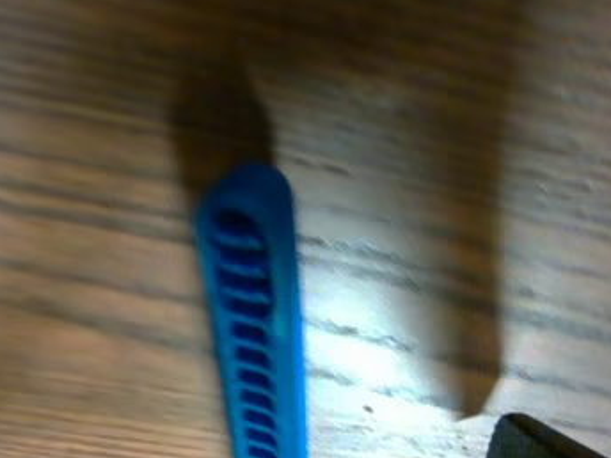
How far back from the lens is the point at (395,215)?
Approximately 8.0 cm

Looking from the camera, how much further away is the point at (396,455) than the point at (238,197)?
Approximately 4.5 cm

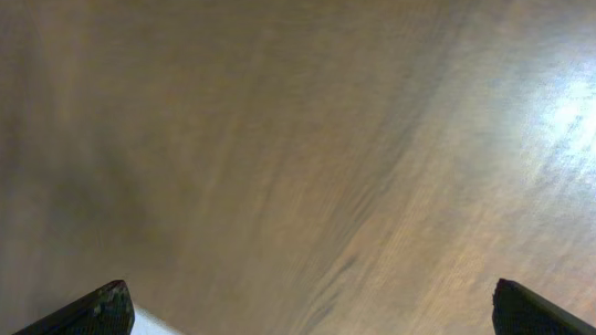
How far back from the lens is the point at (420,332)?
Approximately 31.4 cm

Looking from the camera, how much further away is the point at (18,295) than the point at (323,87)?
Approximately 7.6 cm

